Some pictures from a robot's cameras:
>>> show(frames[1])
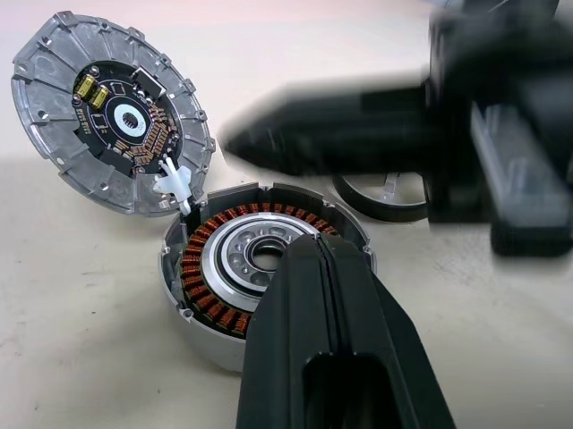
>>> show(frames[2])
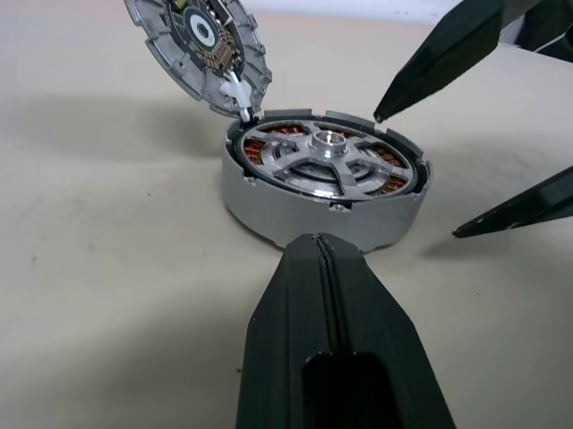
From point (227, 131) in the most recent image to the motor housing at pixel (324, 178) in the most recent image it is 5 centimeters.
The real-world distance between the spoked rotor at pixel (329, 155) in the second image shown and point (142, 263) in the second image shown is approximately 9 centimeters.
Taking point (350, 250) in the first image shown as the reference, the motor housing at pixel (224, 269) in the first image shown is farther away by 6 centimeters.
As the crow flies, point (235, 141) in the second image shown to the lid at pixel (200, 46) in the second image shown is 5 centimeters.
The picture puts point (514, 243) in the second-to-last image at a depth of 7 centimeters.
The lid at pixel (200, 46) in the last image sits 17 centimeters from the camera.
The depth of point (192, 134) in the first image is 18 centimeters.
